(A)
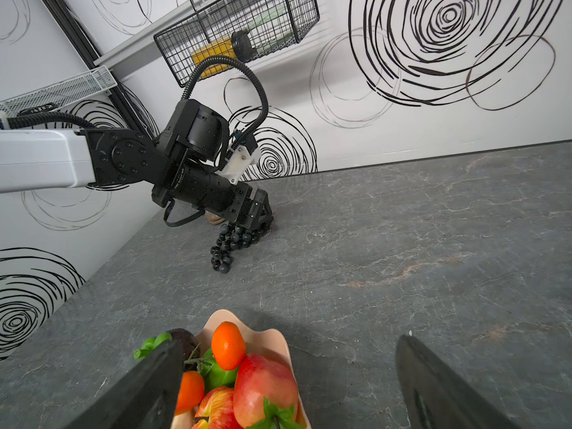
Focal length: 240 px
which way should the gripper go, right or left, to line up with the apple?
left

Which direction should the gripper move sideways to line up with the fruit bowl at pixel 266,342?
left

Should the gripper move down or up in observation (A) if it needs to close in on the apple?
down

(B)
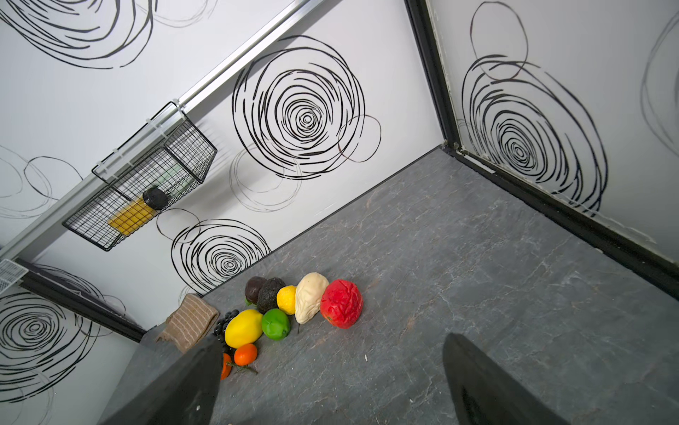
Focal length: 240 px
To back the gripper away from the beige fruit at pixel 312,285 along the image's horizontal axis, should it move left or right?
right

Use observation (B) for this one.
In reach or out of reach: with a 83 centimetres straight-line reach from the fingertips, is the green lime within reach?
yep

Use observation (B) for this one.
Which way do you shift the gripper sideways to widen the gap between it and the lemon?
right

